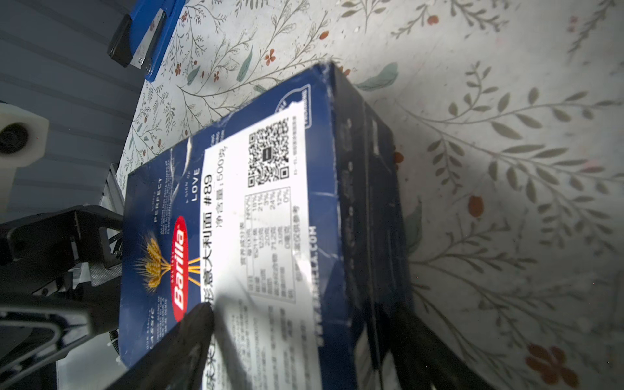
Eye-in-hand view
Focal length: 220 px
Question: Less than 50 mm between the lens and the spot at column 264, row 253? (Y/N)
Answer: N.

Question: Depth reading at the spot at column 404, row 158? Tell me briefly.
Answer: 126 mm from the camera.

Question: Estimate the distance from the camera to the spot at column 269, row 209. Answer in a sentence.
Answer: It's roughly 80 mm from the lens.

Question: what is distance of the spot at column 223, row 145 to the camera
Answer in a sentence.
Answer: Its depth is about 103 mm.

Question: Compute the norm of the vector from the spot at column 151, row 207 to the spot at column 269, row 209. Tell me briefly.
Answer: Just about 116 mm.

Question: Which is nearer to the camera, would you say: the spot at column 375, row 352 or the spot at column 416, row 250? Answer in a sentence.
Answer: The spot at column 375, row 352 is in front.

